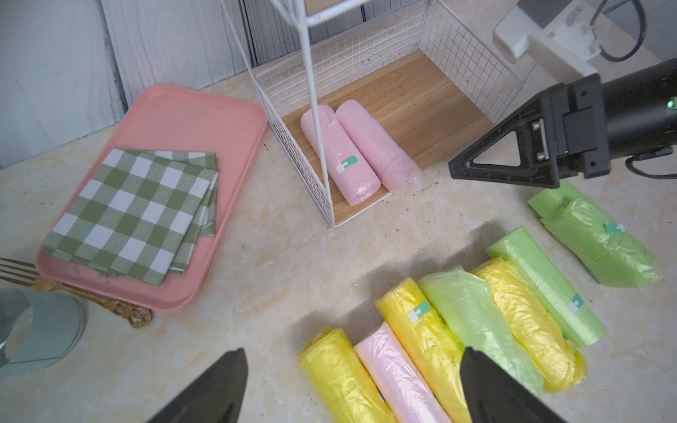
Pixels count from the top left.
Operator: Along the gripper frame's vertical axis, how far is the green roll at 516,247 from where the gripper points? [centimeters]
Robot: 5.8 cm down.
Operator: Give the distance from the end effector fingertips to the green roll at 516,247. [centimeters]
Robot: Approx. 26.6 cm.
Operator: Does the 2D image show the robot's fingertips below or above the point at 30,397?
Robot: Above.
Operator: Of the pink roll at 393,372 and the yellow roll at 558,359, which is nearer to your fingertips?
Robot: The pink roll.
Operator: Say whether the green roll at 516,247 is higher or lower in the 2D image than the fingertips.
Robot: Higher.
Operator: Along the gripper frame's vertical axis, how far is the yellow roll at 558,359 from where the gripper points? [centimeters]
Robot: 12.8 cm down.
